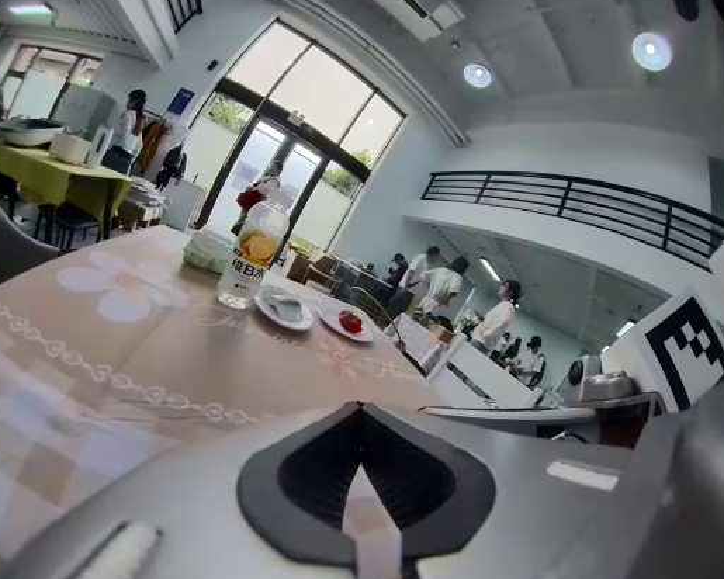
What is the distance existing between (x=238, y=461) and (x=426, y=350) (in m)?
1.65

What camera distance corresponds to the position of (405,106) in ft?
12.61

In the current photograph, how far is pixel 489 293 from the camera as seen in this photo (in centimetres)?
519.5

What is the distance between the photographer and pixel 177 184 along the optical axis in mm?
2345

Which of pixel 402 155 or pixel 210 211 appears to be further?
pixel 402 155

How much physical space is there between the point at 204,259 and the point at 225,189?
12.966ft

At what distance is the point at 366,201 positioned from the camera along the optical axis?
14.082 ft

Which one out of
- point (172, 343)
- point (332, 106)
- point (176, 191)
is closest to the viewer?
point (172, 343)

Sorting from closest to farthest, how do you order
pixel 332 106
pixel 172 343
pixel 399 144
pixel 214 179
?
pixel 172 343
pixel 214 179
pixel 332 106
pixel 399 144

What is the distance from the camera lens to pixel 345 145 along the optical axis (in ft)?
12.61

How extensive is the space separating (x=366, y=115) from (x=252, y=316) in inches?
198.18

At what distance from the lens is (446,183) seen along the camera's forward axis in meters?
4.29

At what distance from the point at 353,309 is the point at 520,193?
3.85 metres

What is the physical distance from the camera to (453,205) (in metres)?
3.88

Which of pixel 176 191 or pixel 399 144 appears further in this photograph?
pixel 399 144

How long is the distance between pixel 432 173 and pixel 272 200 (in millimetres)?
5412

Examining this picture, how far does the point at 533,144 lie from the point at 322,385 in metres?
4.98

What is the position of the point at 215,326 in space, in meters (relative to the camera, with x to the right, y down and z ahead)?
(-0.188, 0.046, 0.238)

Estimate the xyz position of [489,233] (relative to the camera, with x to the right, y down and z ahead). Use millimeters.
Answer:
(2119, -943, 3187)

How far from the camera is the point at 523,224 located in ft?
8.89

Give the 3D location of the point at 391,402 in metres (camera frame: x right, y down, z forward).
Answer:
(0.045, 0.172, 0.296)

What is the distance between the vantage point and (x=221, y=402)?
15.0 centimetres

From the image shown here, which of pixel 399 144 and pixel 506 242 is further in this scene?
pixel 399 144
